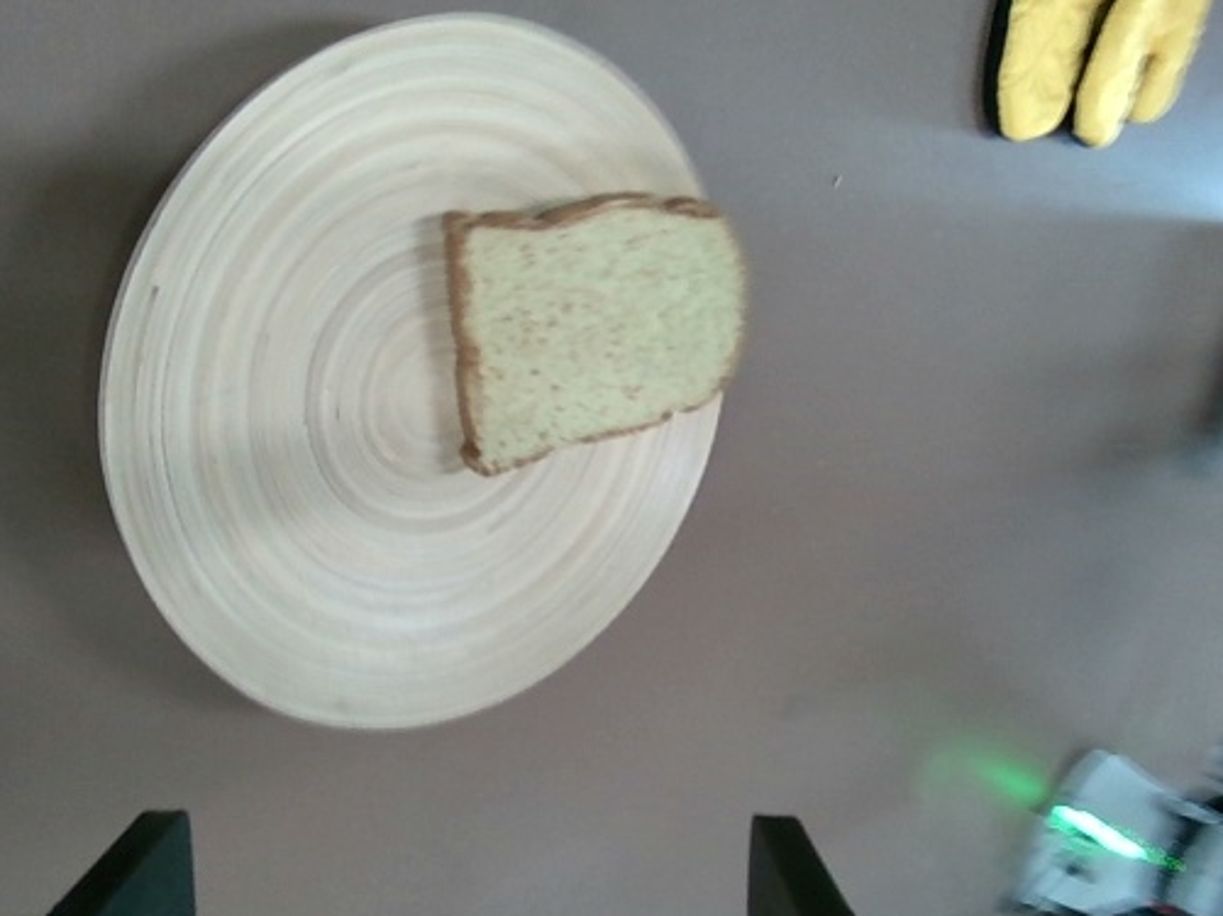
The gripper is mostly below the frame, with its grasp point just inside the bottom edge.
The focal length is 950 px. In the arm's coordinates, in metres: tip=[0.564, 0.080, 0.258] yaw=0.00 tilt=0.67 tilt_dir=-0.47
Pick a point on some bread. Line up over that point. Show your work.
Bread: at (601, 306)
Spot straight below the gripper: (137, 508)
Offset right in the image ≈ 0.209 m
Offset up in the image ≈ 0.049 m
Image right, in the arm's axes = (cos(yaw), sin(yaw)) = (cos(0.00), sin(0.00)) = (1.000, 0.000)
Image up, in the arm's axes = (-sin(yaw), cos(yaw)) = (0.000, 1.000)
Move = offset right · image right + offset up · image up = 0.209 · (1.000, 0.000) + 0.049 · (0.000, 1.000) = (0.209, 0.049) m
Goal = tip + move = (0.564, 0.080) + (0.209, 0.049) = (0.773, 0.129) m
Distance to move = √(0.209² + 0.049²) = 0.215 m
Lined up already (within 0.02 m)? 0.215 ≥ 0.02, so no
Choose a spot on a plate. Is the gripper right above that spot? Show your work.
Plate: at (313, 538)
Spot straight below the gripper: (137, 508)
Offset right in the image ≈ 0.073 m
Offset up in the image ≈ -0.038 m
Image right, in the arm's axes = (cos(yaw), sin(yaw)) = (cos(0.00), sin(0.00)) = (1.000, 0.000)
Image up, in the arm's axes = (-sin(yaw), cos(yaw)) = (0.000, 1.000)
Move = offset right · image right + offset up · image up = 0.073 · (1.000, 0.000) + (-0.038) · (0.000, 1.000) = (0.073, -0.038) m
Goal = tip + move = (0.564, 0.080) + (0.073, -0.038) = (0.637, 0.042) m
Distance to move = √(0.073² + (-0.038)²) = 0.082 m
Lined up (within 0.02 m)? 0.082 ≥ 0.02, so no
